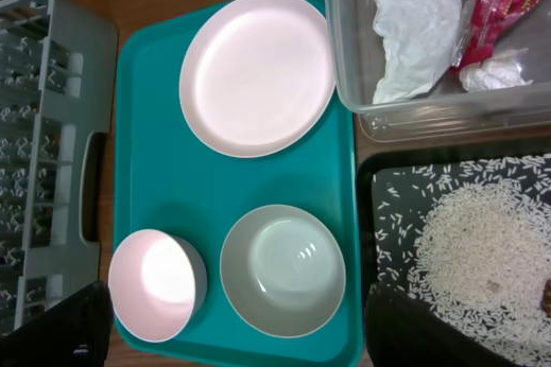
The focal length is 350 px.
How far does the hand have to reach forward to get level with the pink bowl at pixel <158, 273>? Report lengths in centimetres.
25.8
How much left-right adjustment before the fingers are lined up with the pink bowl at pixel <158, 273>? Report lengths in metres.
left 0.097
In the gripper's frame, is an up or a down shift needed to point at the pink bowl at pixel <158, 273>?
down
